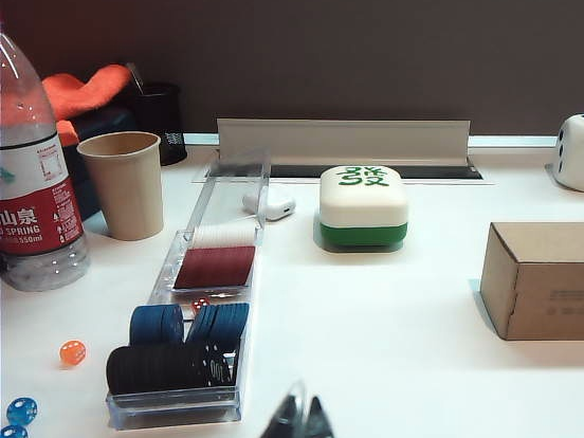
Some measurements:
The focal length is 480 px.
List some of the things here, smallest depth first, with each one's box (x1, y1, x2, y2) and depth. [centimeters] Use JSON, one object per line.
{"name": "small blue die", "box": [6, 398, 37, 426], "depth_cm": 28.6}
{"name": "black poker chip", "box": [106, 341, 234, 395], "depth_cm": 28.9}
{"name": "black poker chip", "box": [129, 304, 184, 346], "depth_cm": 31.2}
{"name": "blue poker chip", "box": [161, 304, 184, 344], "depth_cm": 31.4}
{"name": "blue poker chip", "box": [186, 305, 217, 342], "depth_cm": 32.0}
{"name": "black poker chip", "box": [186, 303, 250, 350], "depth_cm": 32.1}
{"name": "blue poker chip", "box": [205, 303, 249, 350], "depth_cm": 32.1}
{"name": "small orange die", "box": [59, 340, 86, 365], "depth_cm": 33.1}
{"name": "red poker chip", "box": [175, 247, 255, 289], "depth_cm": 38.9}
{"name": "plastic water bottle", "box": [0, 21, 89, 291], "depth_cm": 39.2}
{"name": "brown paper cup", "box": [77, 131, 163, 240], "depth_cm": 44.6}
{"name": "clear plastic chip tray", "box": [106, 151, 270, 430], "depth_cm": 62.7}

